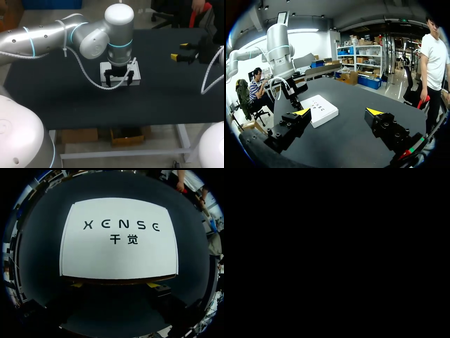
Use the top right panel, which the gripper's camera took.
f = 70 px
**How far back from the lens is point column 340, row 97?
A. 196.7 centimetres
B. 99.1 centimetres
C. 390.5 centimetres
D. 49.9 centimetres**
D. 49.9 centimetres

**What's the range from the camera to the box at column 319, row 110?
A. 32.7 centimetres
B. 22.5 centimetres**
A. 32.7 centimetres

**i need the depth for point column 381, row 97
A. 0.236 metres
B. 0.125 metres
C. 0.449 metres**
C. 0.449 metres

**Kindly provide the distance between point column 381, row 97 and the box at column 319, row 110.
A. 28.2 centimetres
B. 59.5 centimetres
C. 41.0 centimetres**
C. 41.0 centimetres

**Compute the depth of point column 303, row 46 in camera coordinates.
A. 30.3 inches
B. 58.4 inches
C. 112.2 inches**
C. 112.2 inches

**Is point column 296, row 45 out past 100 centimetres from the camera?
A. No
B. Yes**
B. Yes

